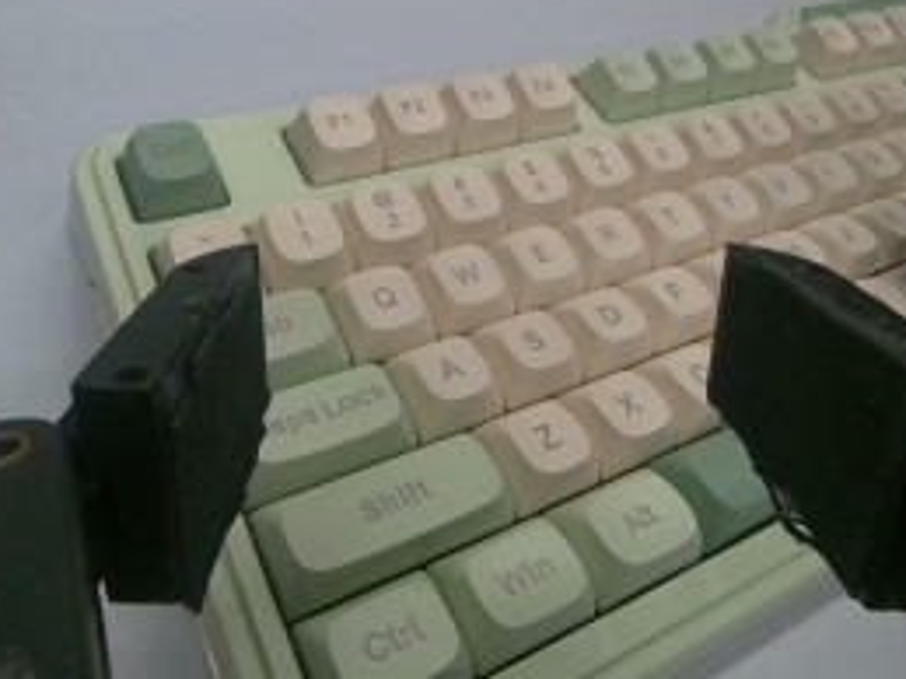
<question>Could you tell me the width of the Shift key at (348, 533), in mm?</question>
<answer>16 mm</answer>
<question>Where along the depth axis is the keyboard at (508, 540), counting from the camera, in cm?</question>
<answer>12.1 cm</answer>
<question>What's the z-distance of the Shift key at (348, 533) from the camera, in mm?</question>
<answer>116 mm</answer>
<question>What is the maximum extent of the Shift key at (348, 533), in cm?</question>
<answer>4.0 cm</answer>
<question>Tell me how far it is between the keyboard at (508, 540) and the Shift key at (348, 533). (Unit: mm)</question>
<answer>26 mm</answer>
